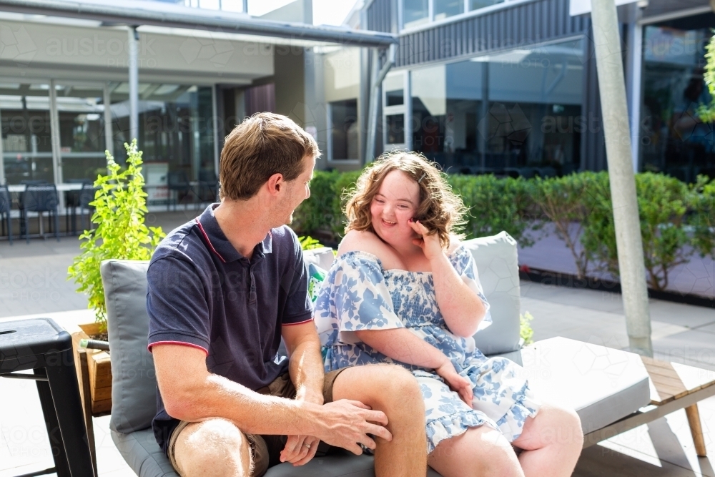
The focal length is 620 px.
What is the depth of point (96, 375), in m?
2.344
